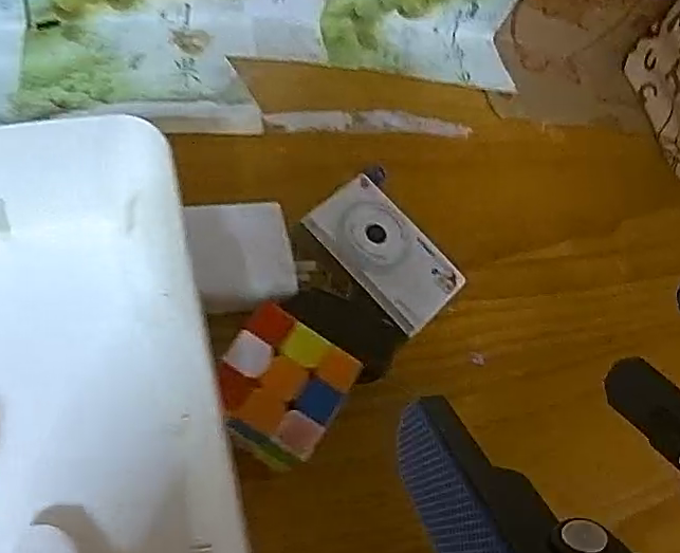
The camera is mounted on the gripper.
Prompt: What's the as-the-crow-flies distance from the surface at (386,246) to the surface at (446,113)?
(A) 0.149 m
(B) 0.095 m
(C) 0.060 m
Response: A

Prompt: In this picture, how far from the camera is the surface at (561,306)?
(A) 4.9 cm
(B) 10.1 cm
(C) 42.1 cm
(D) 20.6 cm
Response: C

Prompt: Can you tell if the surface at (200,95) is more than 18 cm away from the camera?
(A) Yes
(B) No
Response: A

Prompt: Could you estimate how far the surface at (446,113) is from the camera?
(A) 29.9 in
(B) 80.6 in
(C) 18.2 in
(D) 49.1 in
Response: C

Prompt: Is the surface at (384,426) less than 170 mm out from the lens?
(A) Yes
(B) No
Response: B

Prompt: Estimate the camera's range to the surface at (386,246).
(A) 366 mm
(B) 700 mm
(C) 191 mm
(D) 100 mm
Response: A

